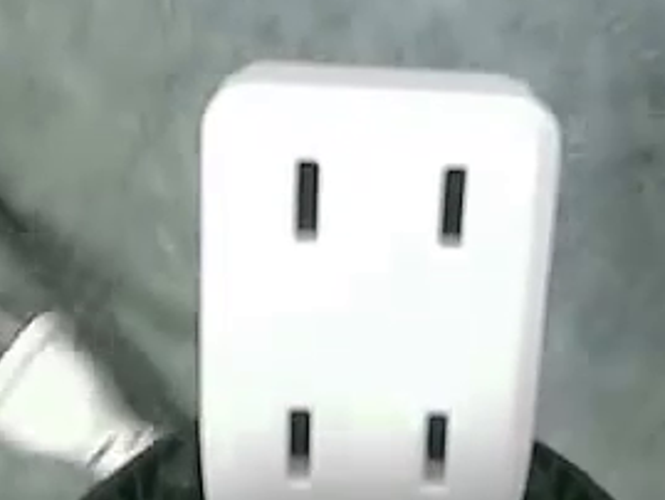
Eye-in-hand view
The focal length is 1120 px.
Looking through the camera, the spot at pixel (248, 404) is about 111 millimetres away.
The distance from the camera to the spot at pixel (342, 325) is 108 millimetres.
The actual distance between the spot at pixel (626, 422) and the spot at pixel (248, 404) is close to 123 millimetres.
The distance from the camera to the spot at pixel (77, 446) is 204 millimetres.
